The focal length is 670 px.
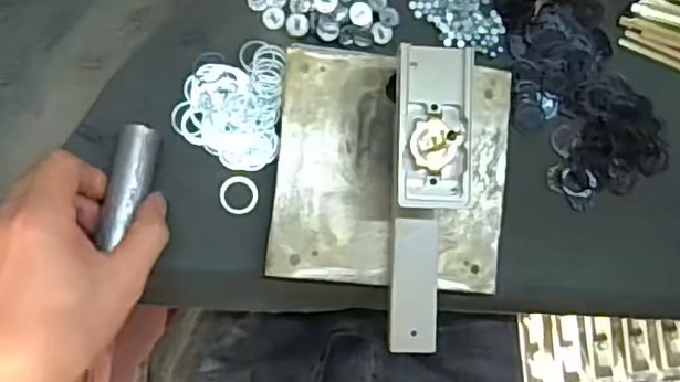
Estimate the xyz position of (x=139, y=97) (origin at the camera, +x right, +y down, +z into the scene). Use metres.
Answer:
(-0.132, -0.061, 0.443)

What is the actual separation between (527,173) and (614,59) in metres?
0.105

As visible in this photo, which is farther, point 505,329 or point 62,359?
point 505,329

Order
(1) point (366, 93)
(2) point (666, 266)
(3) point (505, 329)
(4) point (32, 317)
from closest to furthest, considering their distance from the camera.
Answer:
1. (4) point (32, 317)
2. (1) point (366, 93)
3. (2) point (666, 266)
4. (3) point (505, 329)

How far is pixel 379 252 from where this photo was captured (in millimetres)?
431

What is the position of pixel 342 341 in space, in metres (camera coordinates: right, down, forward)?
(0.002, 0.120, 0.533)

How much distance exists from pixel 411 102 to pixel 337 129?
0.204 ft

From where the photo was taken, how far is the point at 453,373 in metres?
0.564

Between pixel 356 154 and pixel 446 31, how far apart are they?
0.359ft

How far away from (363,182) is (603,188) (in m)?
0.173

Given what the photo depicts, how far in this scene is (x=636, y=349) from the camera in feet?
2.946

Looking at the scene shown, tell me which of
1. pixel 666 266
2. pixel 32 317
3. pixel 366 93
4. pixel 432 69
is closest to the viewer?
pixel 32 317

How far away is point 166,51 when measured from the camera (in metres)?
0.447

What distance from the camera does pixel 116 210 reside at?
0.405 m

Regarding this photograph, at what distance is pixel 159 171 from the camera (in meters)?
0.438

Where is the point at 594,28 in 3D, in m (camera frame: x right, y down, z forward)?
(0.180, -0.115, 0.475)

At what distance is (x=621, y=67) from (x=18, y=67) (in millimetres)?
411

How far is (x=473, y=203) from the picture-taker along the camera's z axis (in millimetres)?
438

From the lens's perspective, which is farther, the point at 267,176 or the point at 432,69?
the point at 267,176

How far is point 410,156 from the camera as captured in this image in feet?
1.262

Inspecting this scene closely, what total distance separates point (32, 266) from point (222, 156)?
0.139 metres

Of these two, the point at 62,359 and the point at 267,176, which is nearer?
the point at 62,359

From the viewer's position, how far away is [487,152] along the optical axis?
442mm
